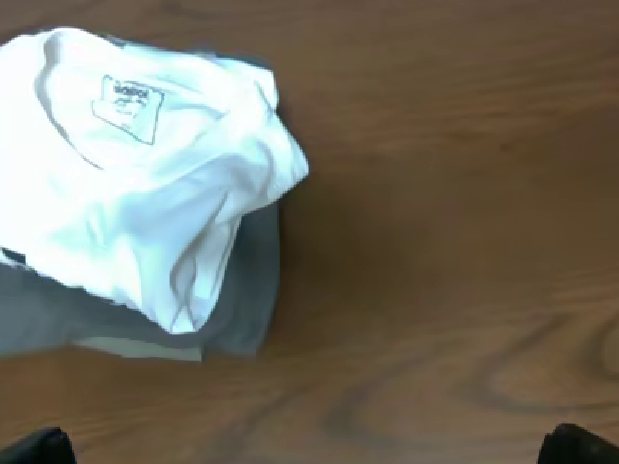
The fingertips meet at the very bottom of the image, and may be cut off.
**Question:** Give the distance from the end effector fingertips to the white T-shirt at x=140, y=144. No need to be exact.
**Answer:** Distance is 13 in.

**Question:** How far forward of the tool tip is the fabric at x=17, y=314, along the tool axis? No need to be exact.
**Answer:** 10 in more.

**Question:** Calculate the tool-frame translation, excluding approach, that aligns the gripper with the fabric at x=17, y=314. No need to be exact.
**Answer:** Go 9 in to the left and 5 in down.

